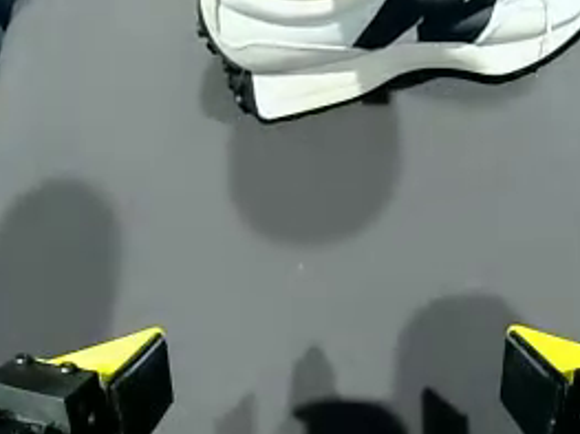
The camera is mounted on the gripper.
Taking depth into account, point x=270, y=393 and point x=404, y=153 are 6.2 inches apart.
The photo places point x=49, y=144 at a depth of 13.2 inches.
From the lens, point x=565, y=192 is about 9.4 inches away.
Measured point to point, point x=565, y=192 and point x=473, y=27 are 4.5 inches apart.
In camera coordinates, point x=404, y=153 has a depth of 10.7 inches.
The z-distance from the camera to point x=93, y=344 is 10.4 inches.
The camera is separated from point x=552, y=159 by 9.8 inches.
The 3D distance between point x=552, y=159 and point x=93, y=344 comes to 11.9 inches.
